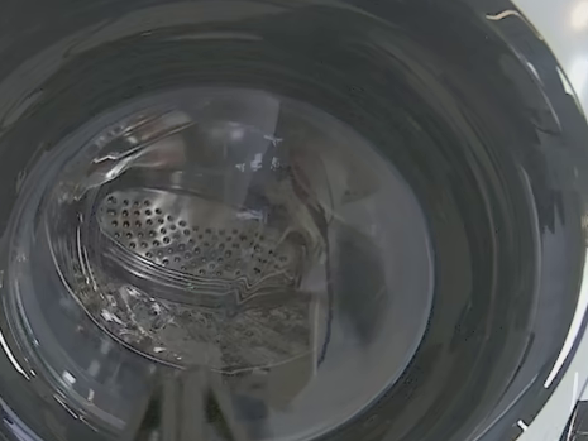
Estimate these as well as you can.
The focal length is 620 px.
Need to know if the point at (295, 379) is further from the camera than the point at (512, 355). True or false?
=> true
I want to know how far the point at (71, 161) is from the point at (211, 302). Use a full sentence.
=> The estimated distance from the point at (211, 302) to the point at (71, 161) is 15.3 centimetres.
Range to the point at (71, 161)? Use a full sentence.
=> The distance between the camera and the point at (71, 161) comes out to 38.2 centimetres.
